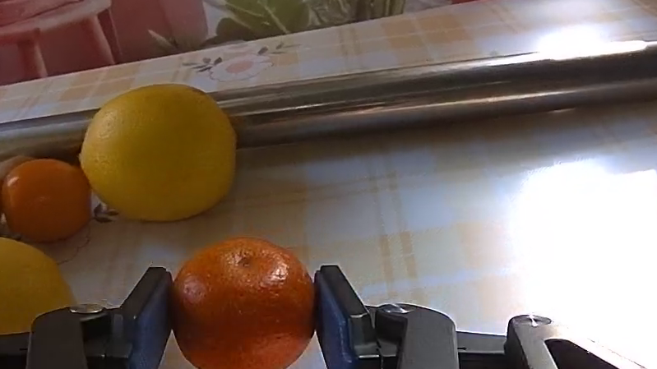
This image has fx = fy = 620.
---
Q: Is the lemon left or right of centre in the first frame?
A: left
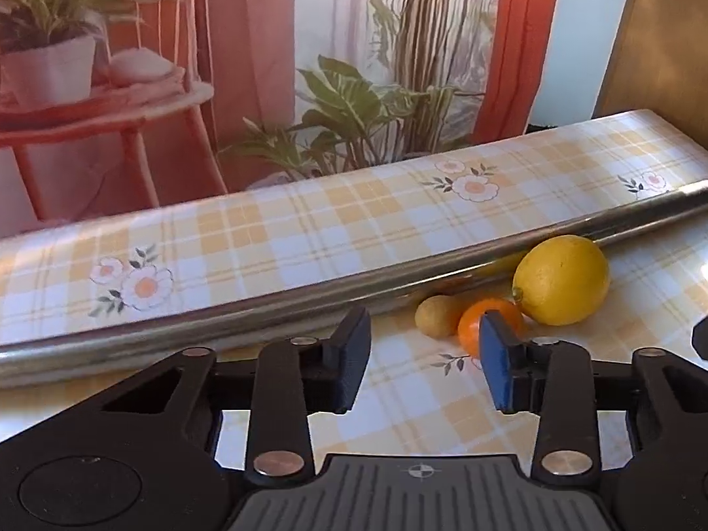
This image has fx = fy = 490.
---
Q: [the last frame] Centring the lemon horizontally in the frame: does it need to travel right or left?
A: left
